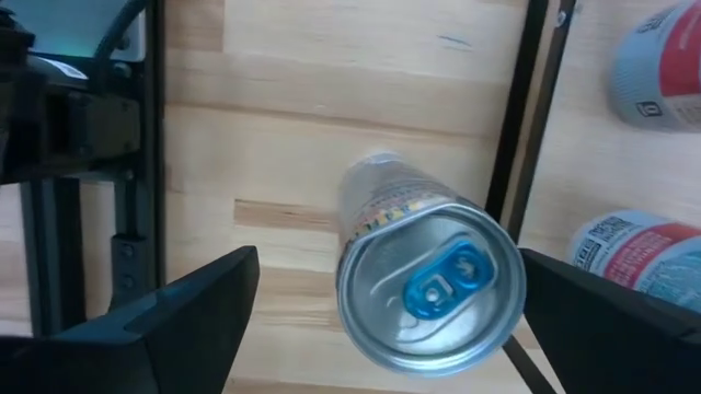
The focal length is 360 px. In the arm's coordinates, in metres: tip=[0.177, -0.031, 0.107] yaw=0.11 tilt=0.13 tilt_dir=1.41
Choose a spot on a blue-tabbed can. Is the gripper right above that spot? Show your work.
Blue-tabbed can: pixel (429, 287)
Where the gripper would land: (386, 262)
Gap right in the image ≈ 0.010 m
Gap up in the image ≈ -0.001 m
Image right, in the arm's axes = (cos(yaw), sin(yaw)) = (cos(0.11), sin(0.11)) = (0.994, 0.110)
Image up, in the arm's axes = (-sin(yaw), cos(yaw)) = (-0.110, 0.994)
Move = gap right × image right + gap up × image up = 0.010 × (0.994, 0.110) + (-0.001) × (-0.110, 0.994) = (0.010, 0.000) m
Goal = tip + move = (0.177, -0.031) + (0.010, 0.000) = (0.187, -0.031) m
Distance to move = √(0.010² + 0.000²) = 0.010 m
Lined up (within 0.02 m)? 0.010 < 0.02, so yes
